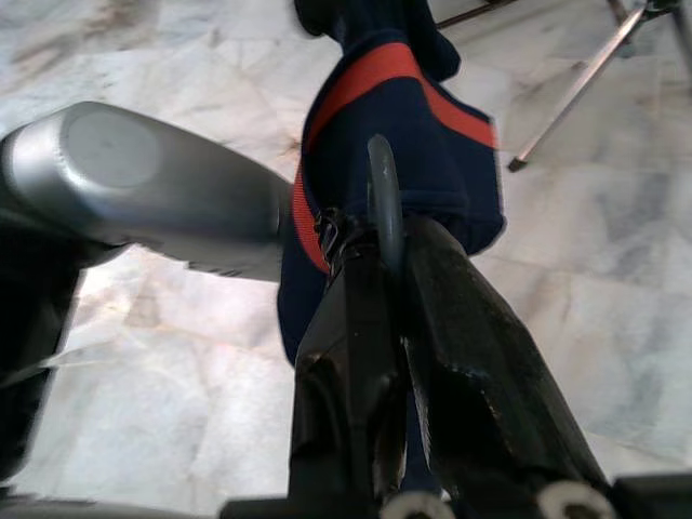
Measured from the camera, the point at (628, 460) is 69 cm away.
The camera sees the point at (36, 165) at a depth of 24 cm.
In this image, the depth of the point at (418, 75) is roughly 15 cm.
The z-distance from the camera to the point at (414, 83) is 15 cm.
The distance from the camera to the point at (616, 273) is 83 cm.
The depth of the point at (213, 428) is 83 cm.
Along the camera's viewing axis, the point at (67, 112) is 25 cm out.
